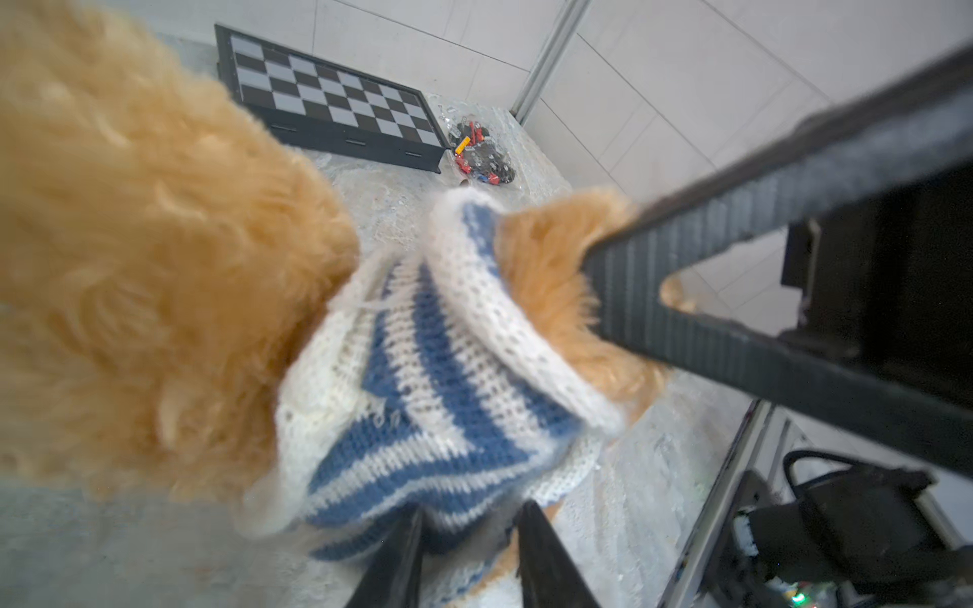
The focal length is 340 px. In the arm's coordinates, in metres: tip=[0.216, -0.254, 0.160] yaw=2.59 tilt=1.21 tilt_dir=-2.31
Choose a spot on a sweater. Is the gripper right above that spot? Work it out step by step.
Sweater: pixel (421, 379)
Spot straight below the gripper: (466, 520)
Offset right in the picture ≈ -0.029 m
Offset up in the picture ≈ 0.011 m
Picture right, in the arm's axes = (cos(yaw), sin(yaw)) = (cos(2.59), sin(2.59)) = (-0.852, 0.524)
Picture up, in the arm's axes = (-sin(yaw), cos(yaw)) = (-0.524, -0.852)
Move = offset right · picture right + offset up · picture up = -0.029 · (-0.852, 0.524) + 0.011 · (-0.524, -0.852) = (0.019, -0.025) m
Goal = tip + move = (0.216, -0.254) + (0.019, -0.025) = (0.235, -0.279) m
Distance to move = √(0.019² + (-0.025)²) = 0.031 m
Lined up (within 0.02 m)? 0.031 ≥ 0.02, so no
